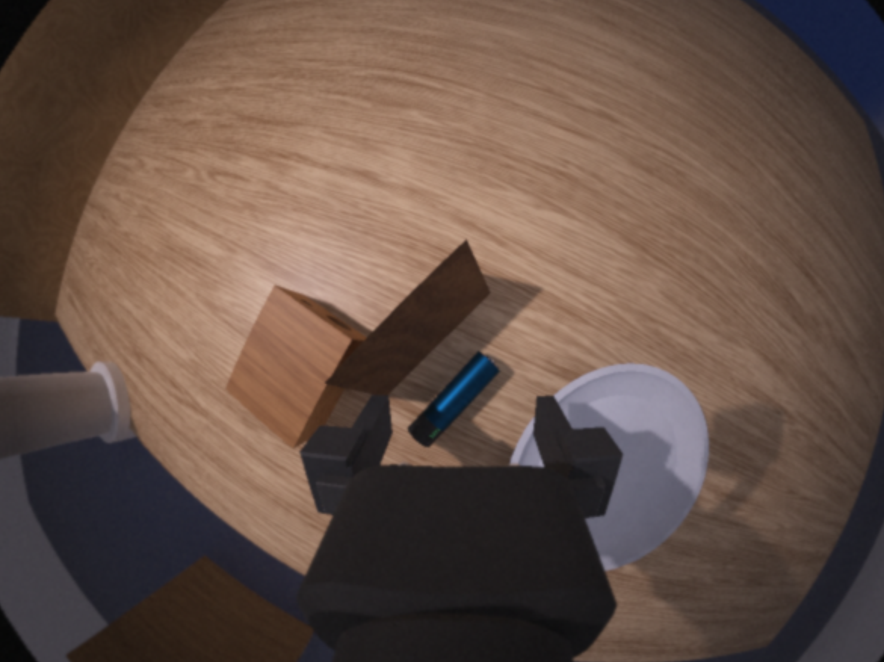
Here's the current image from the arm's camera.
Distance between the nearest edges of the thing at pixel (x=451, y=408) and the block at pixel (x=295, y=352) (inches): 1.9
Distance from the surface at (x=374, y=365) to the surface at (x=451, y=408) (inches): 2.0
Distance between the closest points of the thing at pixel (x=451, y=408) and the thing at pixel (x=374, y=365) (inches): 0.8
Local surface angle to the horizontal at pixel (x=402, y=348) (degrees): 72
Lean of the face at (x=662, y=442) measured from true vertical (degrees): 90
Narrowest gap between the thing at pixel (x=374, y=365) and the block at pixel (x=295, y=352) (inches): 0.3
